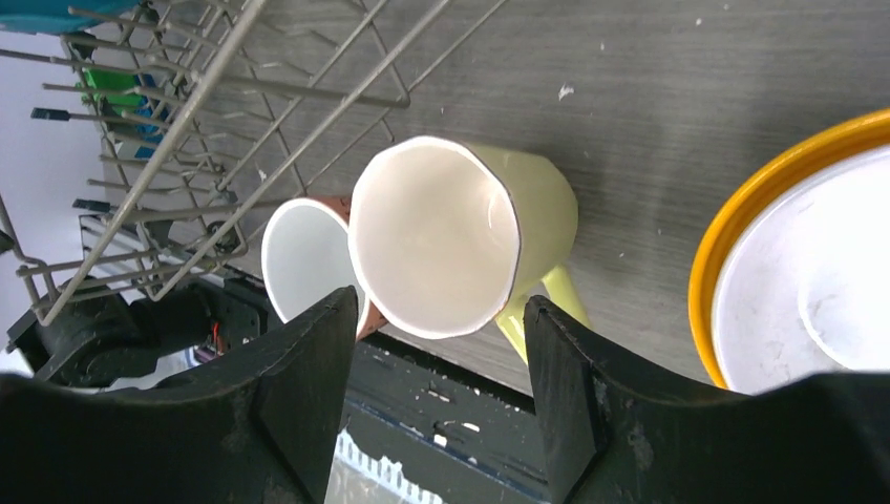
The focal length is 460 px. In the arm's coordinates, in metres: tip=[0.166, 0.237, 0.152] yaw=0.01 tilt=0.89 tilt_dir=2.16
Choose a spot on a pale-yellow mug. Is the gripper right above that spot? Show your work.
Pale-yellow mug: pixel (465, 215)
Where the gripper would land: (579, 248)
Error right in the picture: about -0.047 m
Error up in the picture: about 0.020 m
Picture right, in the arm's axes = (cos(yaw), sin(yaw)) = (cos(0.01), sin(0.01)) = (1.000, 0.010)
Picture up, in the arm's axes = (-sin(yaw), cos(yaw)) = (-0.010, 1.000)
Move = error right * picture right + error up * picture up = -0.047 * (1.000, 0.010) + 0.020 * (-0.010, 1.000) = (-0.047, 0.020) m
New position = tip + move = (0.166, 0.237) + (-0.047, 0.020) = (0.119, 0.257) m
Length of the move = sqrt((-0.047)^2 + 0.020^2) = 0.051 m
Lined up (within 0.02 m)? 0.051 >= 0.02, so no
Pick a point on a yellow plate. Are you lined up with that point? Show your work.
Yellow plate: pixel (854, 137)
Where the gripper would land: (579, 248)
Error right in the picture: about 0.106 m
Error up in the picture: about 0.054 m
Picture right, in the arm's axes = (cos(yaw), sin(yaw)) = (cos(0.01), sin(0.01)) = (1.000, 0.010)
Picture up, in the arm's axes = (-sin(yaw), cos(yaw)) = (-0.010, 1.000)
Move = error right * picture right + error up * picture up = 0.106 * (1.000, 0.010) + 0.054 * (-0.010, 1.000) = (0.105, 0.055) m
New position = tip + move = (0.166, 0.237) + (0.105, 0.055) = (0.271, 0.292) m
Length of the move = sqrt(0.105^2 + 0.055^2) = 0.119 m
Lined up (within 0.02 m)? 0.119 >= 0.02, so no
